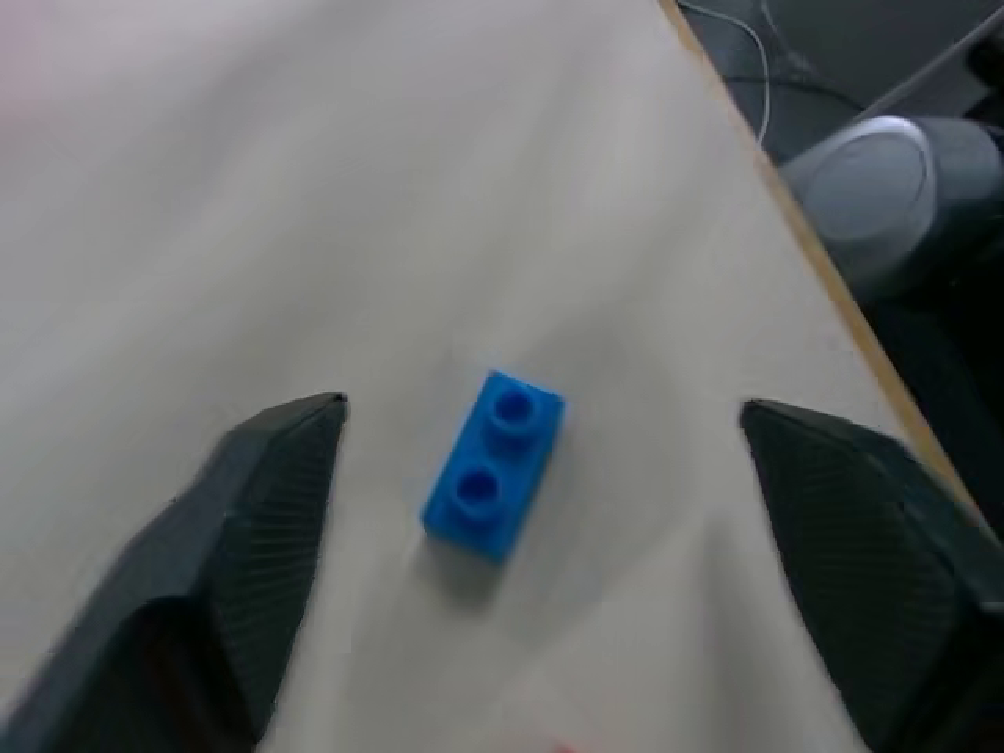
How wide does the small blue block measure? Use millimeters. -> 17 millimetres
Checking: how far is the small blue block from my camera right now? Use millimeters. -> 115 millimetres
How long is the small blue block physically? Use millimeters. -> 33 millimetres
